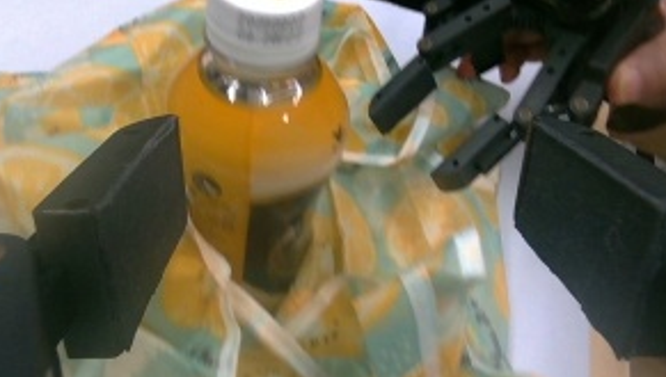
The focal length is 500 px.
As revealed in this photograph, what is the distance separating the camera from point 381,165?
248mm

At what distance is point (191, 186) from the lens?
0.500ft

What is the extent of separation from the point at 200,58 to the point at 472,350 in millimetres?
163

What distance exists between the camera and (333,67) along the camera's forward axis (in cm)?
28.2

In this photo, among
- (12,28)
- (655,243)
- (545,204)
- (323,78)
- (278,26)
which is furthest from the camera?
(12,28)

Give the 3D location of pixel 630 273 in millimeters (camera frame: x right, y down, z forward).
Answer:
(46, 13, 78)

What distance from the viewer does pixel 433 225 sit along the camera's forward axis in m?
0.236

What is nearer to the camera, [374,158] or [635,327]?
[635,327]

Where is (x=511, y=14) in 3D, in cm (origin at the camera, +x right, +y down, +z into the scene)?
(8.7, -8.5, 24.0)

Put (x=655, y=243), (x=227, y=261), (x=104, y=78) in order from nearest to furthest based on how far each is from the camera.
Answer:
(x=655, y=243) → (x=227, y=261) → (x=104, y=78)

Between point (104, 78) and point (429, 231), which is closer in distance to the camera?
point (104, 78)

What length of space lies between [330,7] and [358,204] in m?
0.121

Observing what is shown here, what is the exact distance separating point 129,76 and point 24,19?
21.7 centimetres

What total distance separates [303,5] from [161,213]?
61 millimetres

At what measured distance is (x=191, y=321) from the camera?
0.159m

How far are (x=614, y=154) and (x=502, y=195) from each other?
23.8cm

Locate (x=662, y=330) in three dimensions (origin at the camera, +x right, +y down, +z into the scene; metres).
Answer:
(0.051, 0.022, 0.078)

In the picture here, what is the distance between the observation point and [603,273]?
0.275 feet

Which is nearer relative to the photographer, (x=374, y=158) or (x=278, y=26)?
(x=278, y=26)

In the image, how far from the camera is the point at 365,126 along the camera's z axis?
25.9 centimetres

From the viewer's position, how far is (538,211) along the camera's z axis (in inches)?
3.91

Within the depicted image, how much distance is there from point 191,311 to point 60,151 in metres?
0.064

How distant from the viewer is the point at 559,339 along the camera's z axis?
26.3 cm
